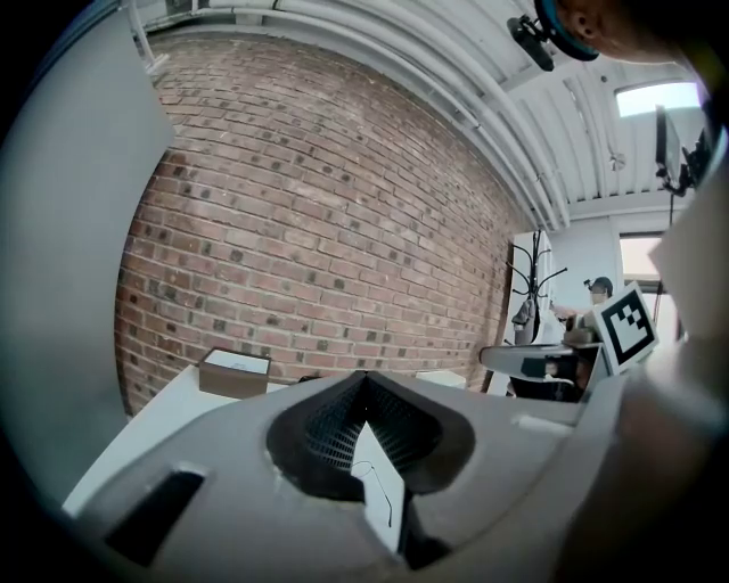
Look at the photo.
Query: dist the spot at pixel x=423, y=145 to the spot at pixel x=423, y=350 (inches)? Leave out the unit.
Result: 44.5
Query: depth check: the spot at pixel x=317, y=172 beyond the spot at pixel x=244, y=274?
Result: Yes
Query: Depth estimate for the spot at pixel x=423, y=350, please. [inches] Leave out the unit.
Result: 31.9
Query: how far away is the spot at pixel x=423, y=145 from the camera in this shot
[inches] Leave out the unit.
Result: 31.1
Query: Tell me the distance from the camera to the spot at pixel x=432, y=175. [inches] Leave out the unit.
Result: 32.1
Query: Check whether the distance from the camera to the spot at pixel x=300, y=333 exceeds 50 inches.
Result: No
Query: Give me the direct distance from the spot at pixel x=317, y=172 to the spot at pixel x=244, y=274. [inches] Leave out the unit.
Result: 17.8
